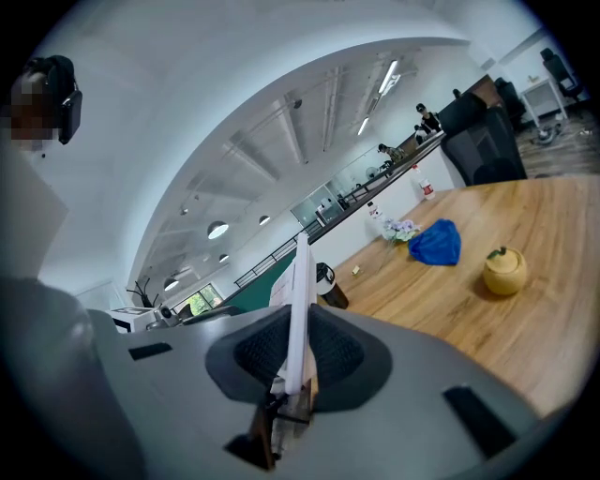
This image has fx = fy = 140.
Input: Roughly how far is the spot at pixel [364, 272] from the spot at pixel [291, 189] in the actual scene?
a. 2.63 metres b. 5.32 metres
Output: b. 5.32 metres
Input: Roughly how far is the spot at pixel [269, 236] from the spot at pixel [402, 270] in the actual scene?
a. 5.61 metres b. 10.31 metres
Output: a. 5.61 metres
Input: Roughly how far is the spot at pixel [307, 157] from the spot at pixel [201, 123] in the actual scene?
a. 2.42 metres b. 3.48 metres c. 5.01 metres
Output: c. 5.01 metres
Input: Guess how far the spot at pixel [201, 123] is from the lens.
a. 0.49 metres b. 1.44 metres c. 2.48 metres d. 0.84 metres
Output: d. 0.84 metres
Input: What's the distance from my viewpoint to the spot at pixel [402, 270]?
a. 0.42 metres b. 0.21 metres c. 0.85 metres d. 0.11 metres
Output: a. 0.42 metres
